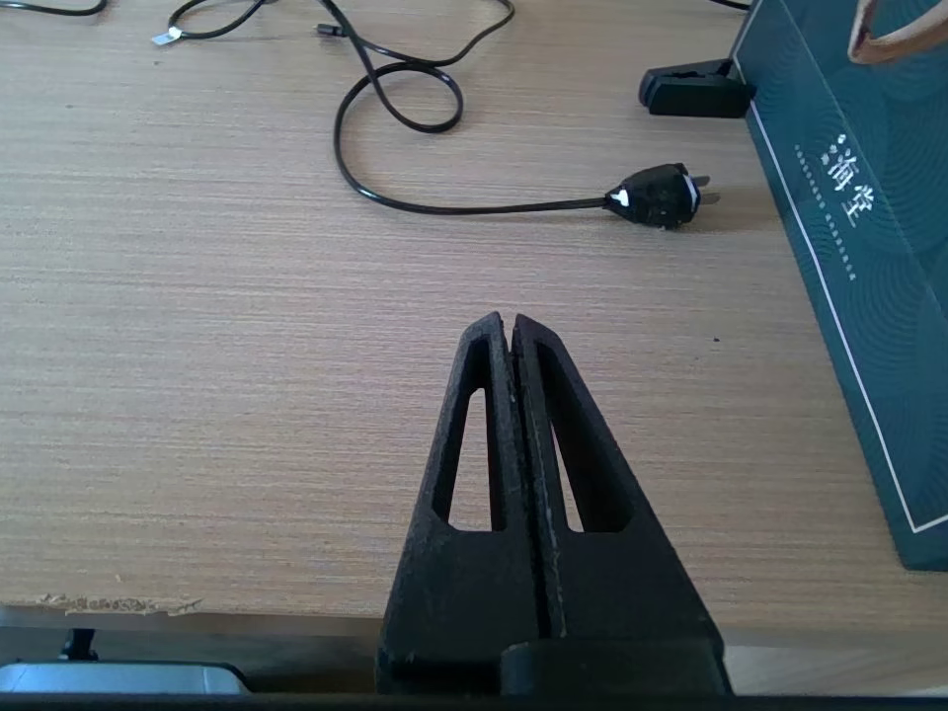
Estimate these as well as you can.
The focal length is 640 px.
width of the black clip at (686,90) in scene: 3 centimetres
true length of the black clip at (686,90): 6 centimetres
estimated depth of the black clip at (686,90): 36 centimetres
